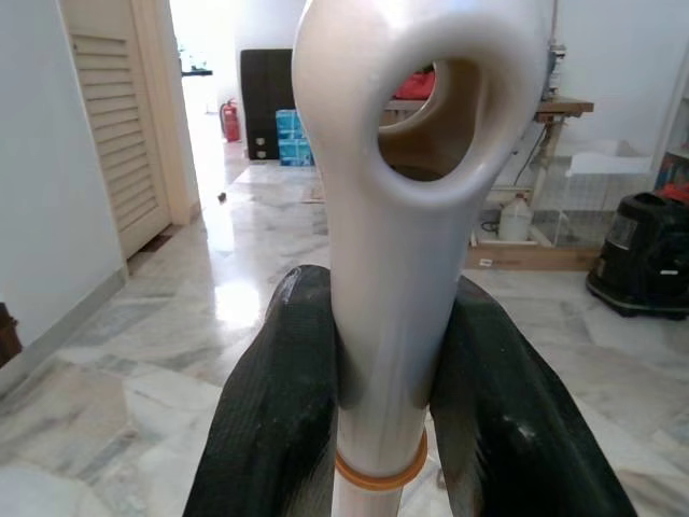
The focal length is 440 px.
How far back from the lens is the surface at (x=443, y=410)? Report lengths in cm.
~8.1 centimetres

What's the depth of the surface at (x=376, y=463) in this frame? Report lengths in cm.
~9.5 centimetres

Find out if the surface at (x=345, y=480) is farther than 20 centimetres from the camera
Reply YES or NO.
NO

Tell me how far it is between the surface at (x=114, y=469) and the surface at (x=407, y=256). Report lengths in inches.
~46.9 inches

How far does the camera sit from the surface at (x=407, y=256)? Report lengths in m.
~0.062 metres

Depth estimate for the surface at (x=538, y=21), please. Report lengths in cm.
~6.0 centimetres

